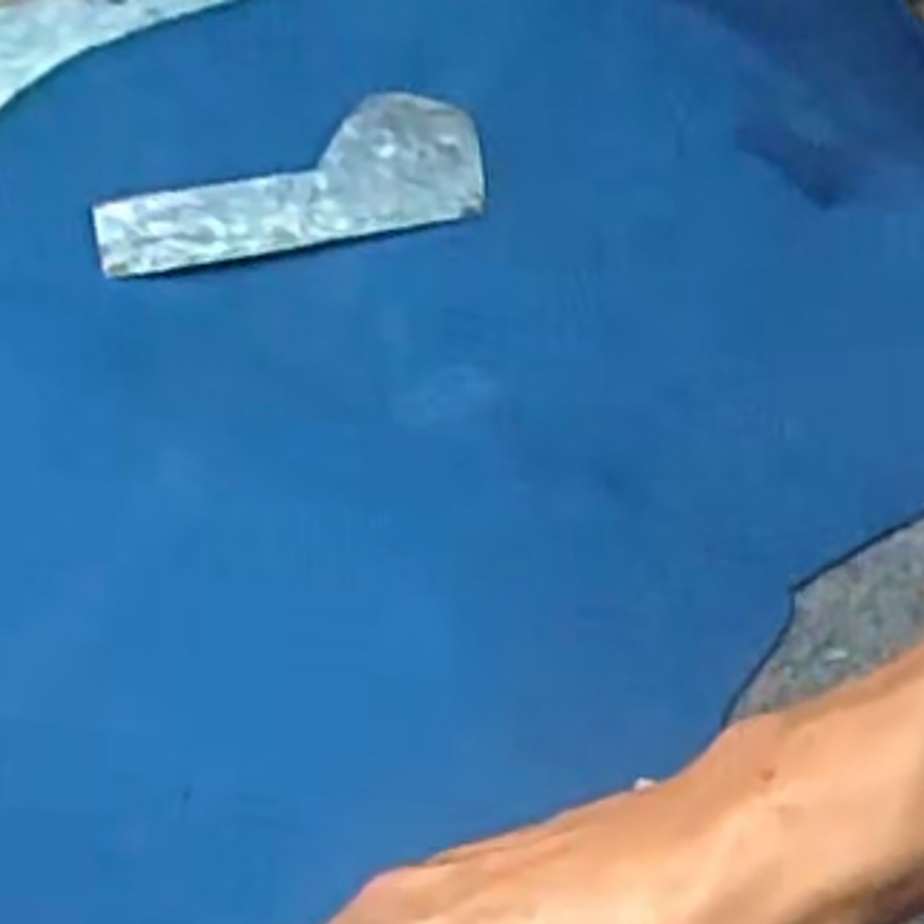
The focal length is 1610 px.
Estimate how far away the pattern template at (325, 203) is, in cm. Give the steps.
Endpoints: (91, 220), (482, 148)
True size ≈ 13.6 cm
Apparent size = √((482 − 91)² + (220 − 148)²) = 398 px
Depth = focal length × true size ÷ apparent size = 1610 × 13.6 ÷ 398 = 55.0 cm
